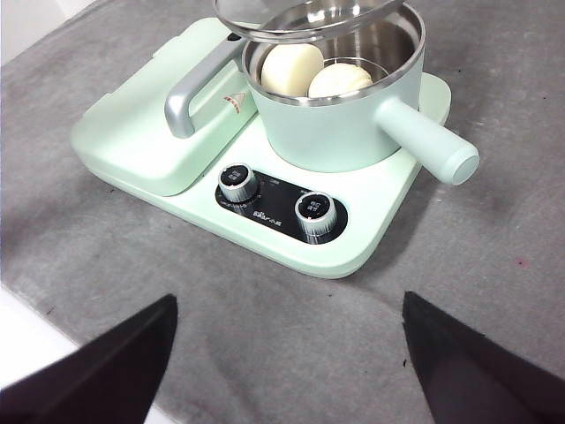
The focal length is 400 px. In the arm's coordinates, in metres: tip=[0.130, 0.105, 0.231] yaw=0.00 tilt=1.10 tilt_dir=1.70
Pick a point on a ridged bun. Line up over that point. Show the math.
Ridged bun: at (340, 79)
Spot straight below the gripper: below the image
Gap right in the image ≈ 0.023 m
Gap up in the image ≈ 0.254 m
Image right, in the arm's axes = (cos(yaw), sin(yaw)) = (cos(0.00), sin(0.00)) = (1.000, 0.000)
Image up, in the arm's axes = (-sin(yaw), cos(yaw)) = (0.000, 1.000)
Move = gap right · image right + gap up · image up = 0.023 · (1.000, 0.000) + 0.254 · (0.000, 1.000) = (0.023, 0.254) m
Goal = tip + move = (0.130, 0.105) + (0.023, 0.254) = (0.153, 0.359) m
Distance to move = √(0.023² + 0.254²) = 0.255 m
Lined up already (within 0.02 m)? 0.255 ≥ 0.02, so no
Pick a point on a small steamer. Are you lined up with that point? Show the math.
Small steamer: at (335, 124)
Spot straight below the gripper: below the image
Gap right in the image ≈ 0.015 m
Gap up in the image ≈ 0.205 m
Image right, in the arm's axes = (cos(yaw), sin(yaw)) = (cos(0.00), sin(0.00)) = (1.000, 0.000)
Image up, in the arm's axes = (-sin(yaw), cos(yaw)) = (0.000, 1.000)
Move = gap right · image right + gap up · image up = 0.015 · (1.000, 0.000) + 0.205 · (0.000, 1.000) = (0.015, 0.205) m
Goal = tip + move = (0.130, 0.105) + (0.015, 0.205) = (0.145, 0.310) m
Distance to move = √(0.015² + 0.205²) = 0.206 m
Lined up (within 0.02 m)? 0.206 ≥ 0.02, so no
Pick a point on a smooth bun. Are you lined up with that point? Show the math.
Smooth bun: at (291, 70)
Spot straight below the gripper: below the image
Gap right in the image ≈ -0.019 m
Gap up in the image ≈ 0.278 m
Image right, in the arm's axes = (cos(yaw), sin(yaw)) = (cos(0.00), sin(0.00)) = (1.000, 0.000)
Image up, in the arm's axes = (-sin(yaw), cos(yaw)) = (0.000, 1.000)
Move = gap right · image right + gap up · image up = -0.019 · (1.000, 0.000) + 0.278 · (0.000, 1.000) = (-0.019, 0.278) m
Goal = tip + move = (0.130, 0.105) + (-0.019, 0.278) = (0.111, 0.383) m
Distance to move = √((-0.019)² + 0.278²) = 0.279 m
Lined up (within 0.02 m)? 0.279 ≥ 0.02, so no
